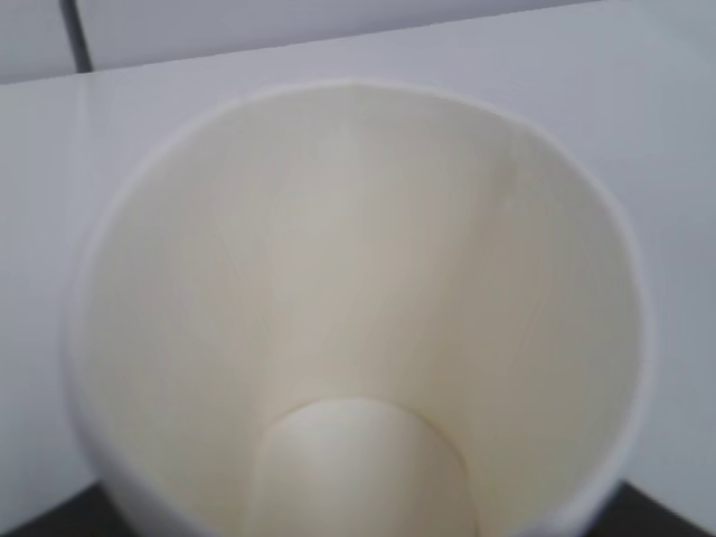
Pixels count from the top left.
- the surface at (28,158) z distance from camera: 23 cm
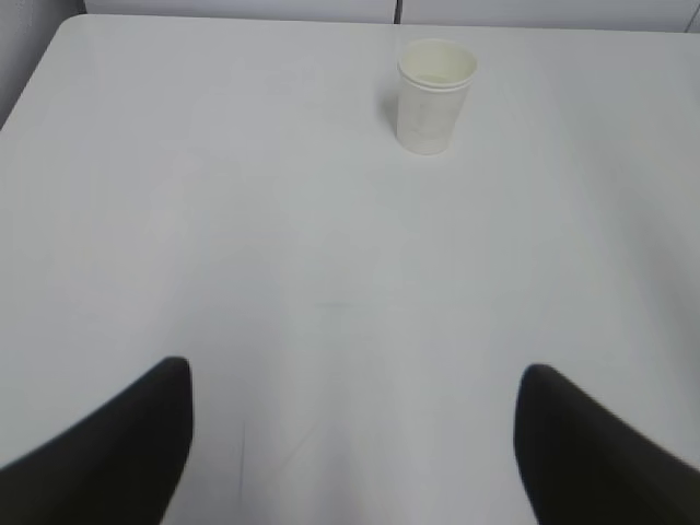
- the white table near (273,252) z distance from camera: 43 cm
